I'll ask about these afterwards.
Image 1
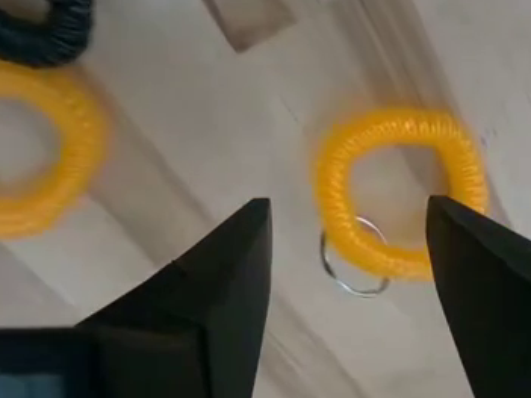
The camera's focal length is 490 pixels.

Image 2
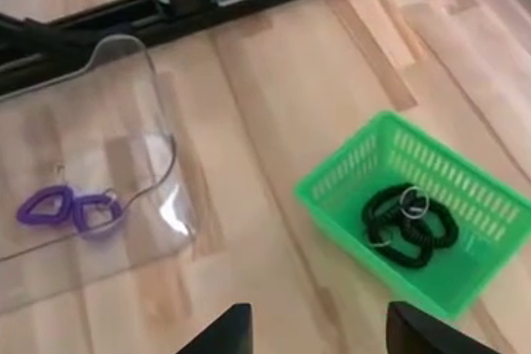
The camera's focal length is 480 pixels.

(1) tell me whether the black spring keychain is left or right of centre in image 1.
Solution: left
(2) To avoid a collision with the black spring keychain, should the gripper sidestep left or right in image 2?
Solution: left
